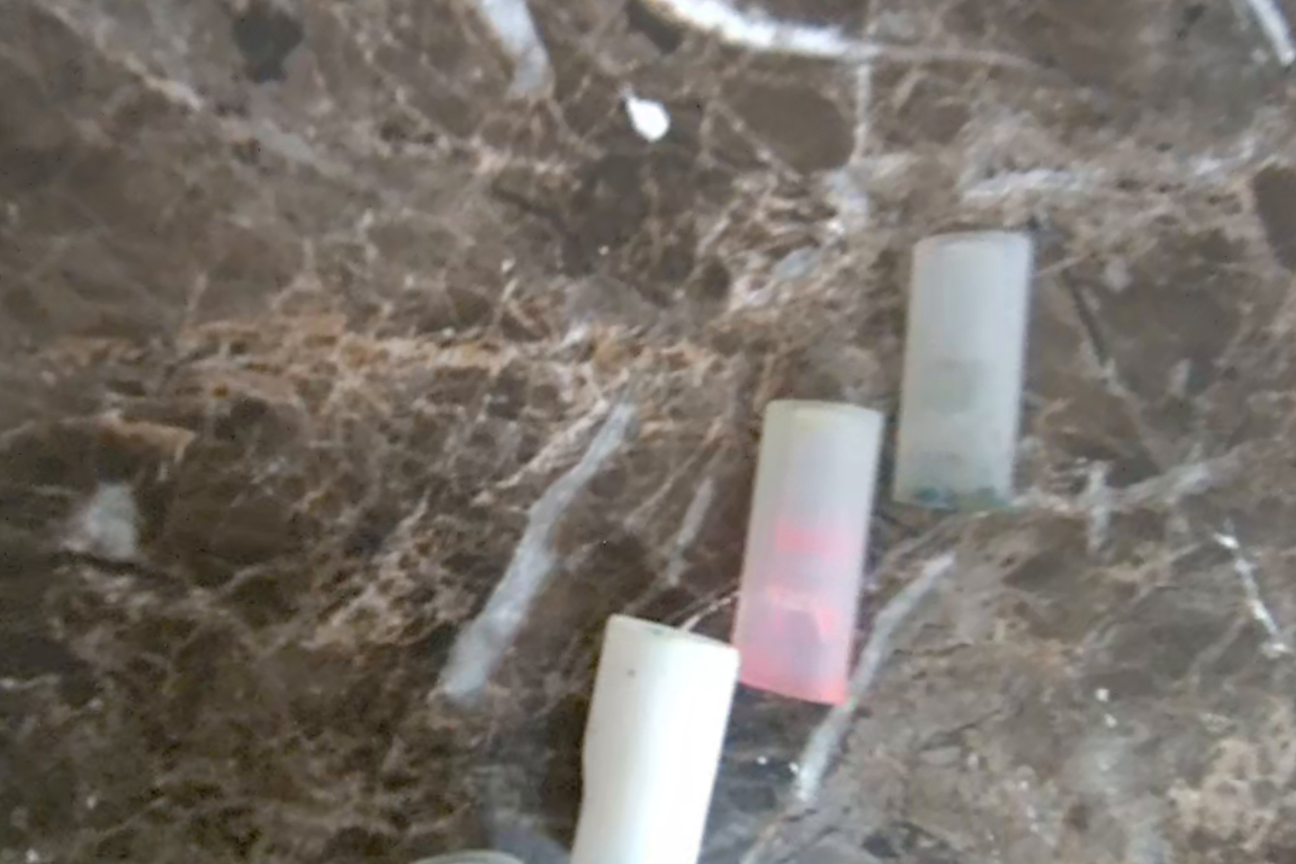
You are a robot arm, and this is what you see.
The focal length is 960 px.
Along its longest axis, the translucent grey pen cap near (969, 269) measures 36 millimetres.
